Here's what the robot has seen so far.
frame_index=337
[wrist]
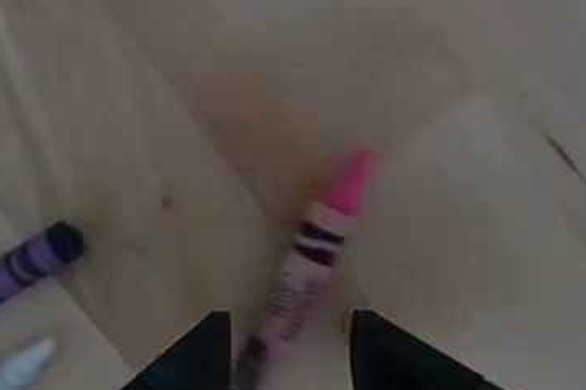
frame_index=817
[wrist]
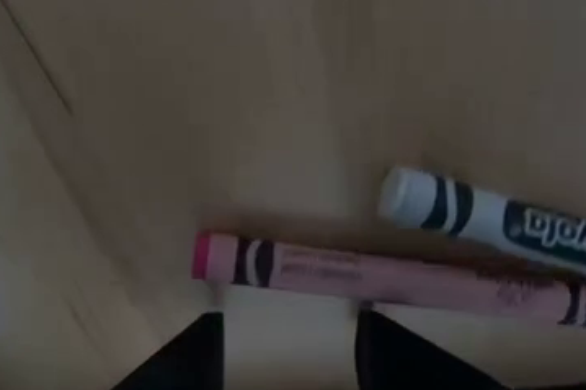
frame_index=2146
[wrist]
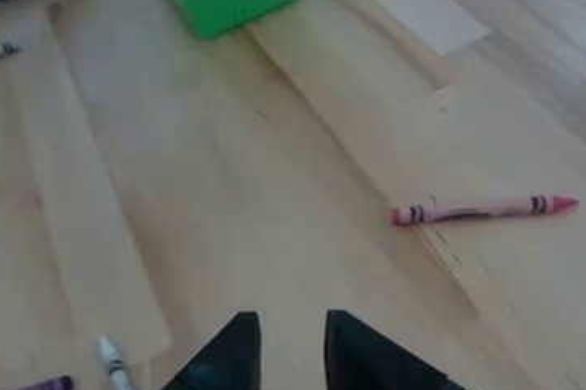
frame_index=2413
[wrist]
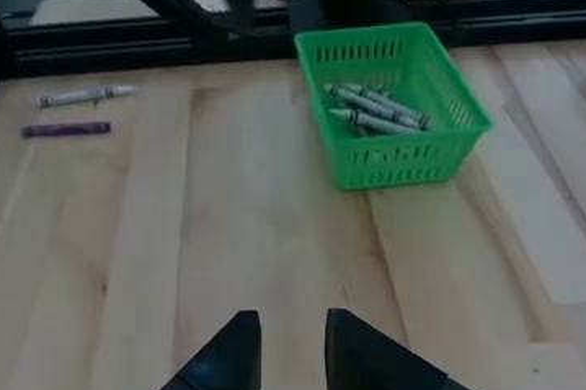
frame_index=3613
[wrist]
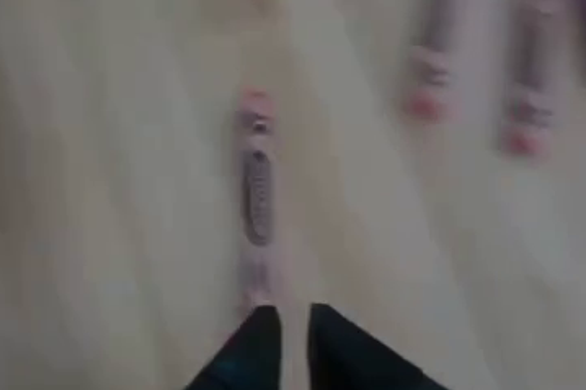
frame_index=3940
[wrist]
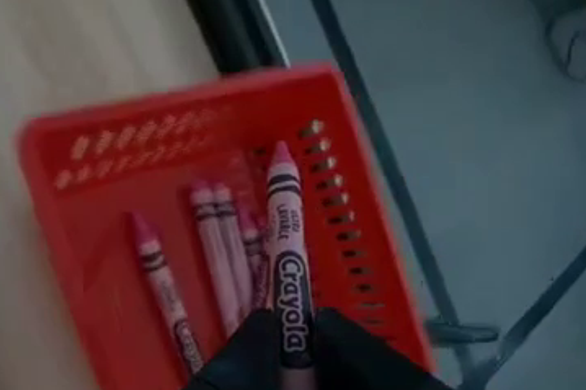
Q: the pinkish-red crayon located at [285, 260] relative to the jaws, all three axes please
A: Left: 0.2 centimetres; up: 1.3 centimetres; forward: 0.4 centimetres.
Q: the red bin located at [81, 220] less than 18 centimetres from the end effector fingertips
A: Yes.
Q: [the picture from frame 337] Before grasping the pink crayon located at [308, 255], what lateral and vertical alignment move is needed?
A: Right: 0.3 centimetres; up: 1.4 centimetres.
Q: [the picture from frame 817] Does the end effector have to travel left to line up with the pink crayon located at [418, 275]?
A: No.
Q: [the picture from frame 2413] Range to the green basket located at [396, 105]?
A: Approximately 43.9 centimetres.
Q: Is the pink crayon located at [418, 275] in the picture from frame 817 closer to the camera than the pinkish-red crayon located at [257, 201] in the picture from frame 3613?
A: Yes.
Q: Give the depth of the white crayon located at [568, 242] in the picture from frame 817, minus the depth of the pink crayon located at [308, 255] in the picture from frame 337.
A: -2.5 centimetres.
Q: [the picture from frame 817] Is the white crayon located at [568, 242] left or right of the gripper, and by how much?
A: Right: 4.2 centimetres.
